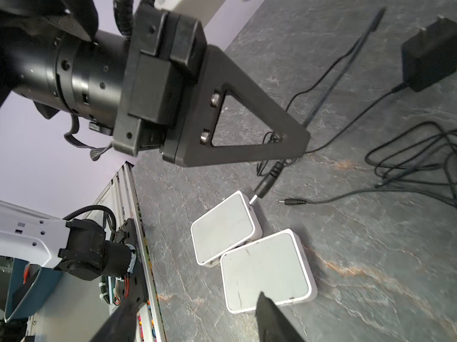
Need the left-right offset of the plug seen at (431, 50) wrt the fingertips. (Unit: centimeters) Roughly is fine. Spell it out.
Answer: Right: twenty-two centimetres
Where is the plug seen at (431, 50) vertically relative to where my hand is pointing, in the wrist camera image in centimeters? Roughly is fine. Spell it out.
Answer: Up: ten centimetres
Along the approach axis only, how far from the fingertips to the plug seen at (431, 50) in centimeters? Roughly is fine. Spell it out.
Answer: Seventeen centimetres
